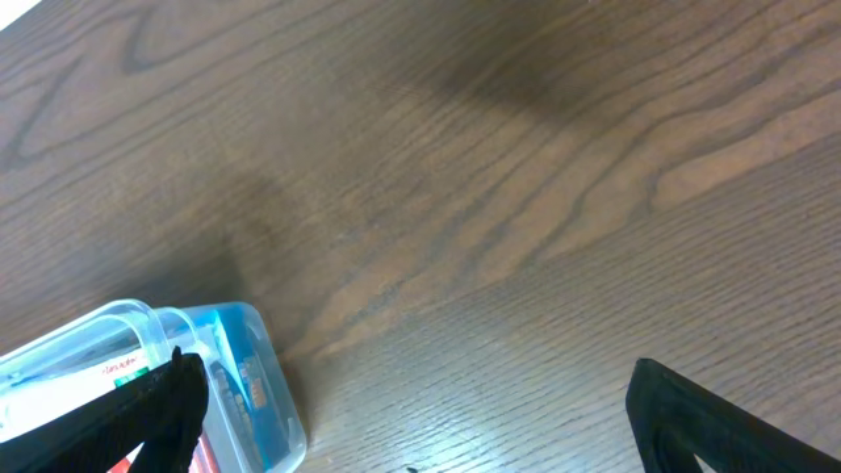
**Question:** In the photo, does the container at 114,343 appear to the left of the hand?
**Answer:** Yes

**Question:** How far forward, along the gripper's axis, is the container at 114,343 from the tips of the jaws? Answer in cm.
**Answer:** 10.4

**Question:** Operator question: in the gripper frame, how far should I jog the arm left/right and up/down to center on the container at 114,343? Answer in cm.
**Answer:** 15.8 left and 7.2 down

